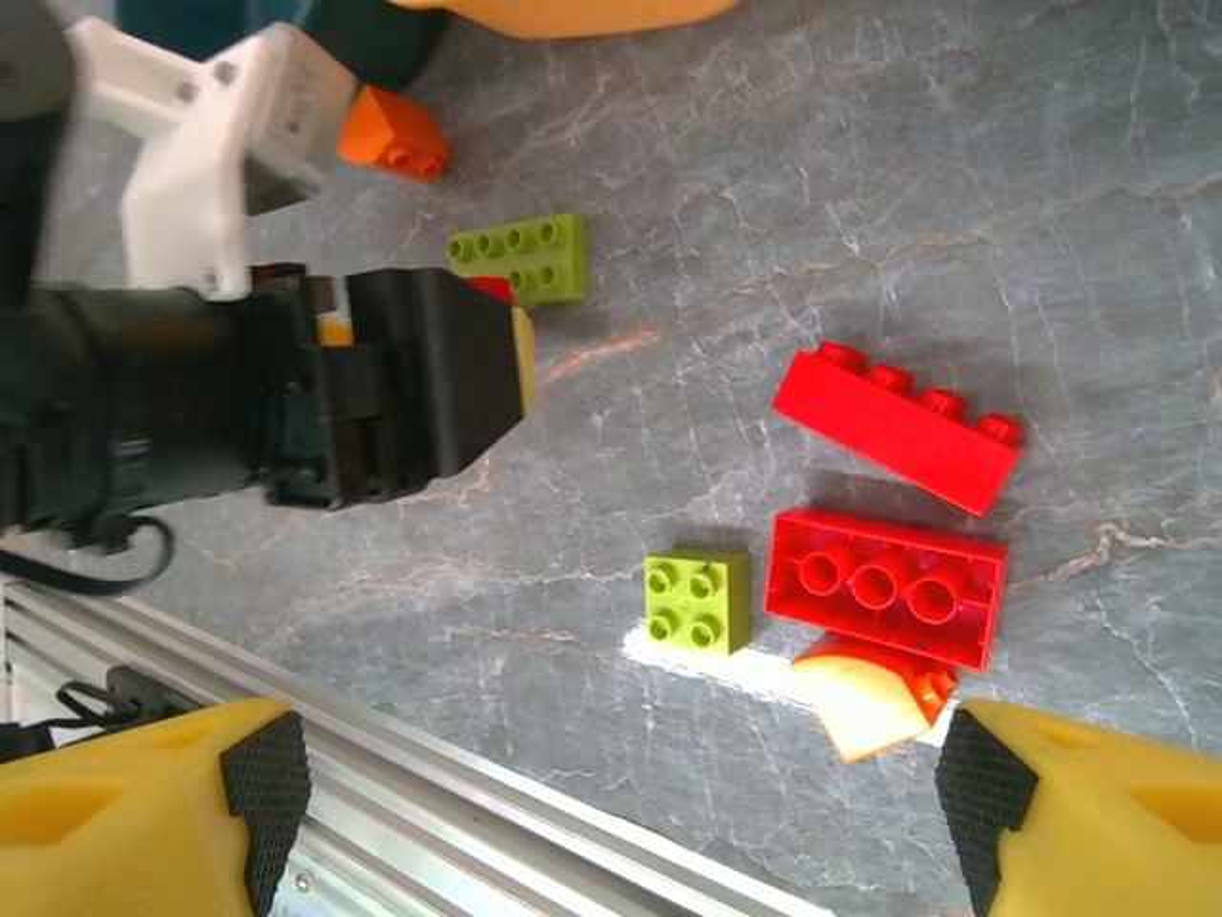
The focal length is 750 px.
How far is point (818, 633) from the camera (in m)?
0.245
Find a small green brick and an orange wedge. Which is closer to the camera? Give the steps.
Small green brick: at (695, 600), depth ≈ 24.6 cm
Orange wedge: at (863, 702), depth ≈ 20.6 cm
Comparison: 20.6 < 24.6
Closer to the camera: orange wedge
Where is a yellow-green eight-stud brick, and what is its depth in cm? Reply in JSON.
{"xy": [518, 258], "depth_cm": 29.2}
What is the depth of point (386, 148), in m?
0.300
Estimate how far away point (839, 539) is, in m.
0.222
